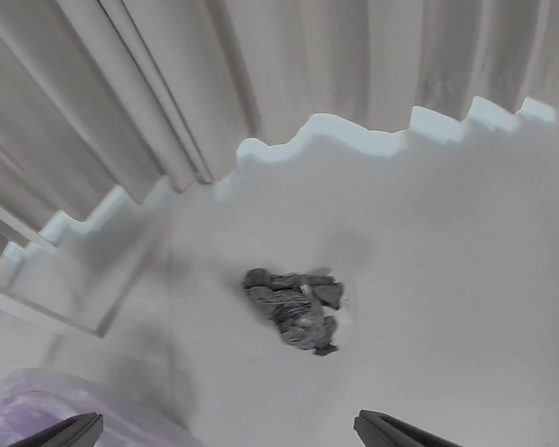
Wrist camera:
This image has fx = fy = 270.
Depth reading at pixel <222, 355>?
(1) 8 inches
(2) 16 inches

(2) 16 inches

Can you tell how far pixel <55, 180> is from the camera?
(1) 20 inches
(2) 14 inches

(1) 20 inches

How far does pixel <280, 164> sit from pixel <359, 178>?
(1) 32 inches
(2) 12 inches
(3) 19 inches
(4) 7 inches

(4) 7 inches

